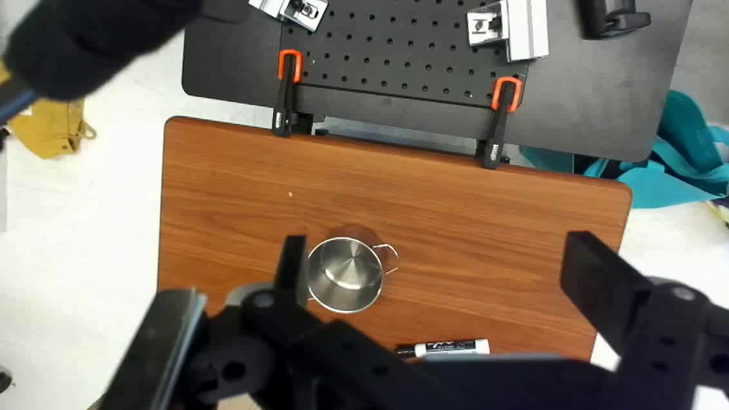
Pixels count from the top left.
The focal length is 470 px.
The surface at [292, 176] has a depth from the camera of 0.624 meters.
In the comparison between the surface at [325, 8] and the surface at [52, 357], the closer to the camera is the surface at [325, 8].
The surface at [228, 387] appears at a camera distance of 0.112 meters.
Comparing the surface at [68, 235] with the surface at [505, 196], the object at greater depth is the surface at [68, 235].
Judging by eye, the surface at [575, 383] is 0.091 meters from the camera.
The surface at [575, 383] and the surface at [505, 196] sit about 0.505 meters from each other.
